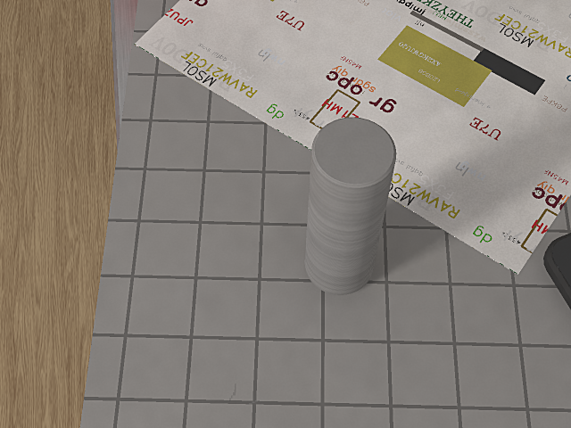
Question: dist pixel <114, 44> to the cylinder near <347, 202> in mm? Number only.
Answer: 186

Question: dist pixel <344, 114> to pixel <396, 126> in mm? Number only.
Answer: 24

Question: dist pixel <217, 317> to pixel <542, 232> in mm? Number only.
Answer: 144

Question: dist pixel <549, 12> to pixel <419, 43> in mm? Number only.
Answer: 69

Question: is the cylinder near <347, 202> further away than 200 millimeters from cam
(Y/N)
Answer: Y

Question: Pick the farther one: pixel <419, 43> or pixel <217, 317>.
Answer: pixel <419, 43>

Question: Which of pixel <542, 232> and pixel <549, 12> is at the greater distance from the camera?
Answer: pixel <549, 12>

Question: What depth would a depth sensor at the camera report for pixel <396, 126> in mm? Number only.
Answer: 421

